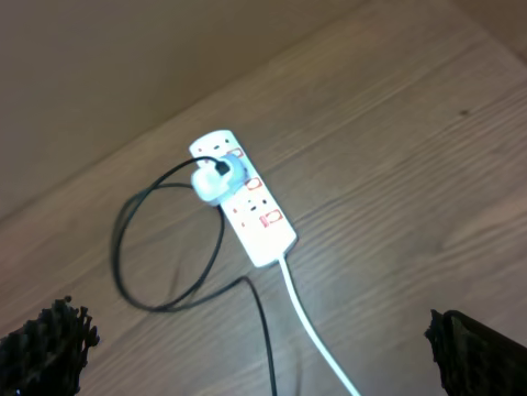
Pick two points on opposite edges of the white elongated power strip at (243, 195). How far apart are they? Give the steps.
True size ≈ 6.7 cm
Edges: (222, 208), (264, 184)
Size in pixels = sqrt((264 - 222)^2 + (208 - 184)^2) = 48 px
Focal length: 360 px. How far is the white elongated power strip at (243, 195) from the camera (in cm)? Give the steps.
Distance = focal length * true size / size in pixels = 360 * 6.7 / 48 = 50.2 cm
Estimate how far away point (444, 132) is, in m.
0.488
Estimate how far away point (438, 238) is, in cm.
44.5
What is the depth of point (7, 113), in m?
0.424
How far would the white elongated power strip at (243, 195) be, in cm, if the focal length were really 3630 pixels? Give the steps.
Distance = focal length * true size / size in pixels = 3630 * 6.7 / 48 = 506.7 cm
